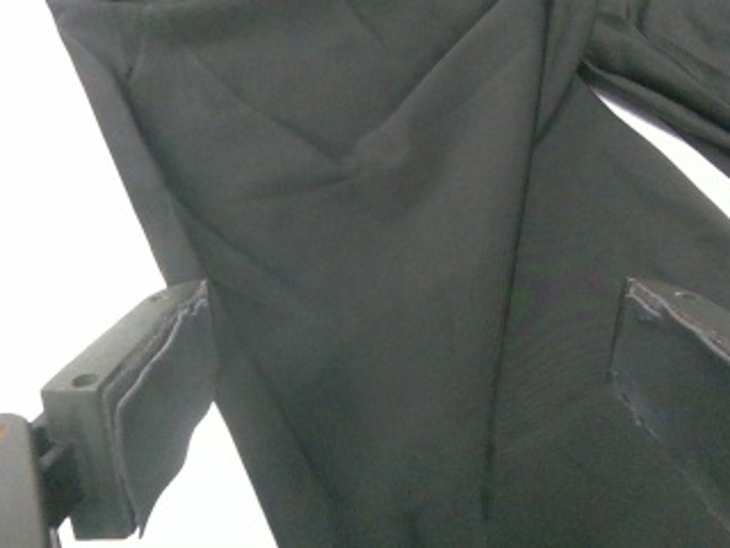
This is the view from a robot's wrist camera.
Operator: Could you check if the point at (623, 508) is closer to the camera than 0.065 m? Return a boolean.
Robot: False
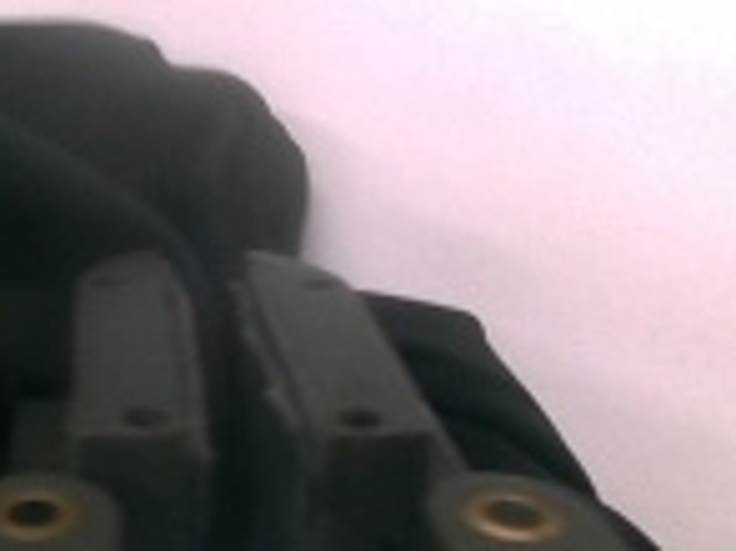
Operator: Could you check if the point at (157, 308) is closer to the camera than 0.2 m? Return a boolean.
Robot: True
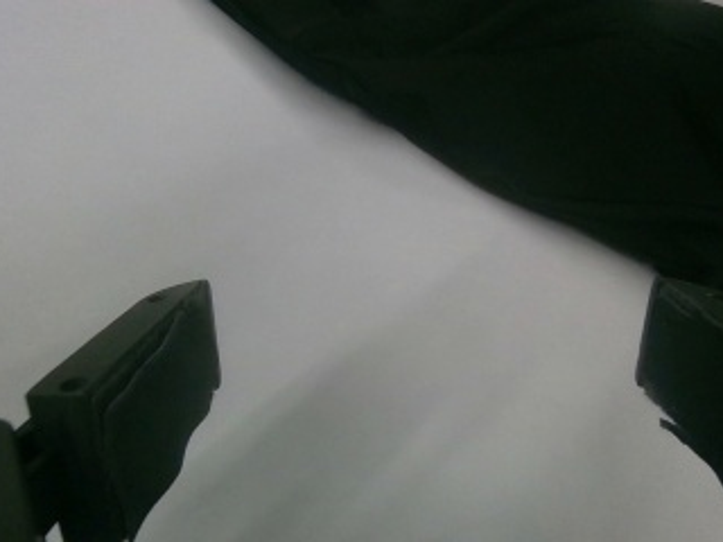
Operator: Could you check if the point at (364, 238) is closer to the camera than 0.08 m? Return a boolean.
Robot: False
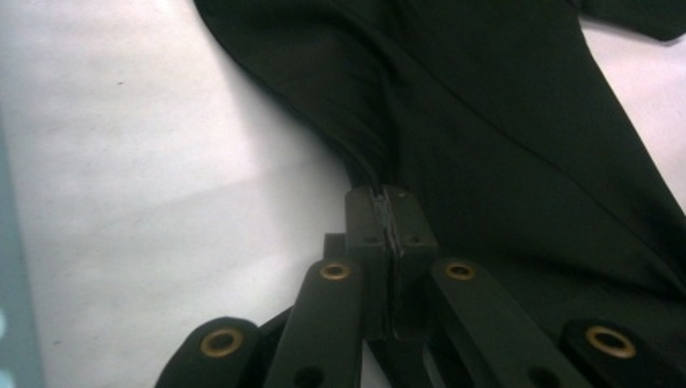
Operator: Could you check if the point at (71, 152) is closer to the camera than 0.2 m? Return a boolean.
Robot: True
